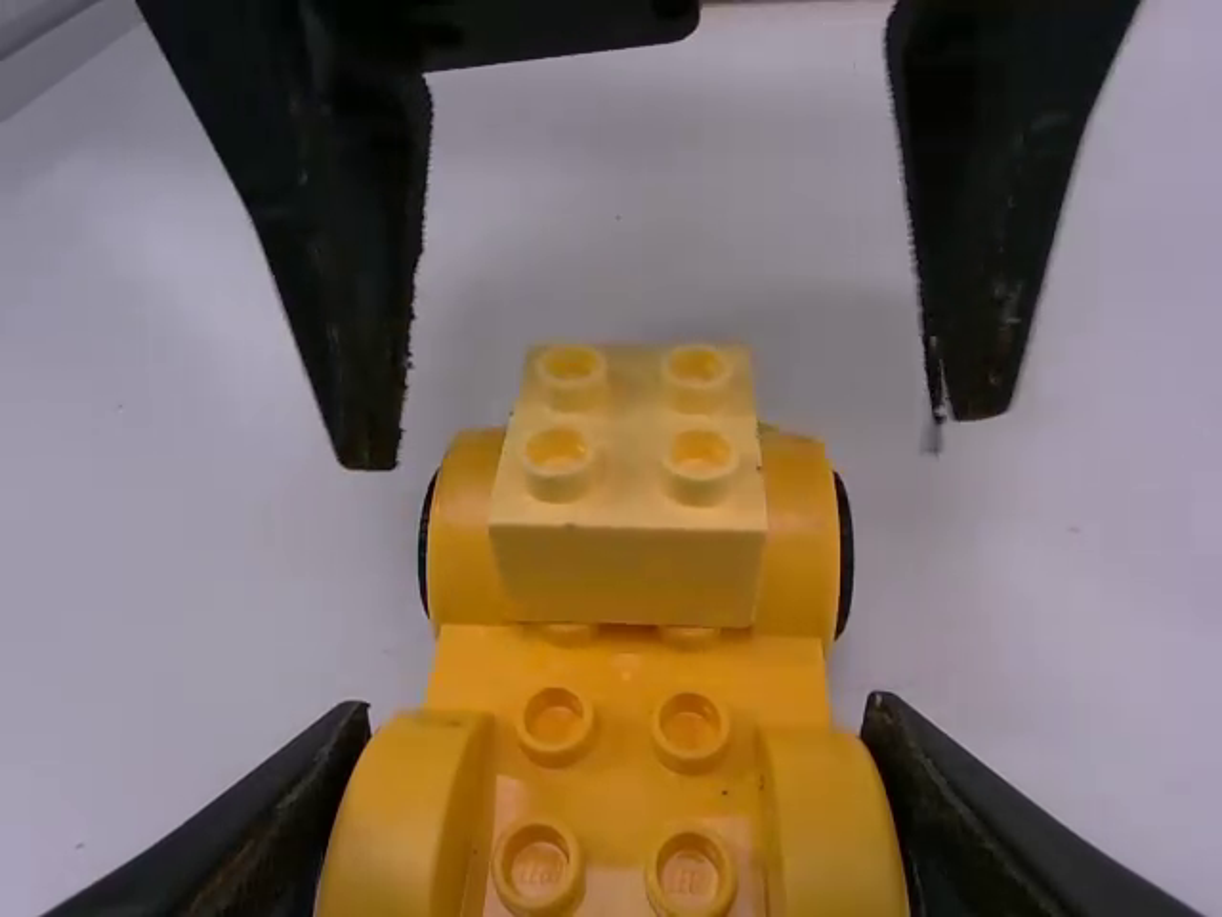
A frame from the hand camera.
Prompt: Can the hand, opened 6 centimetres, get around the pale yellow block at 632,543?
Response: Yes.

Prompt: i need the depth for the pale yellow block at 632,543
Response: 8.6 centimetres.

